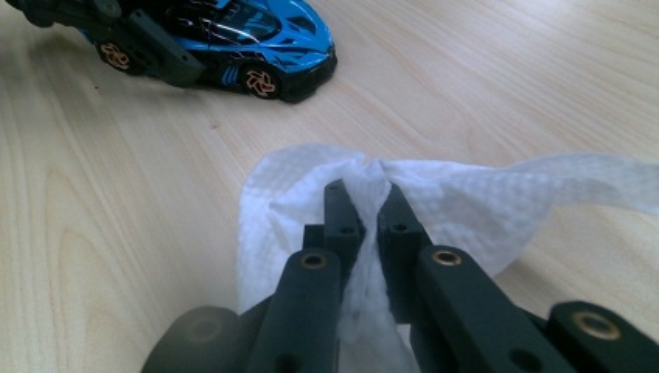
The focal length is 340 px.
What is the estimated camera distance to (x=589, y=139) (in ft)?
0.541

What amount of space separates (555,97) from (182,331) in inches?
8.19

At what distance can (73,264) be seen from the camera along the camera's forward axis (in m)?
0.139

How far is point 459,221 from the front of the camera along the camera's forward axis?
0.098 meters

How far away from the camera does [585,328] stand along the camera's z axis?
5.1 cm

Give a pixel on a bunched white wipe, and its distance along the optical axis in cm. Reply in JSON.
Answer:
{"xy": [467, 205], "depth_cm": 9.5}

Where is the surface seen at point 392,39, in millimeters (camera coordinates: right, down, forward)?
(41, -95, 219)

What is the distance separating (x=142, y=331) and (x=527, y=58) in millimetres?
242

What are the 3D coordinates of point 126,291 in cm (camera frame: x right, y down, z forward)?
(-7.9, 4.1, 13.2)

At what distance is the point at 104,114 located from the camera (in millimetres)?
191

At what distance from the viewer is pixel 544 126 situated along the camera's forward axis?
0.171m

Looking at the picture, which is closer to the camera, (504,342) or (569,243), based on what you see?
(504,342)

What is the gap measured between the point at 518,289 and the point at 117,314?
150 mm

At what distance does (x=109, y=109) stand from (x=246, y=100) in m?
0.080

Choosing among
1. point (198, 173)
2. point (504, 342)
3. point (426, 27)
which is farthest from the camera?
point (426, 27)

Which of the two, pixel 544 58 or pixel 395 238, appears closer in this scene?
pixel 395 238

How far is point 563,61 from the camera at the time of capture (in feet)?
0.654

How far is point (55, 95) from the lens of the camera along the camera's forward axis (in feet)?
0.667
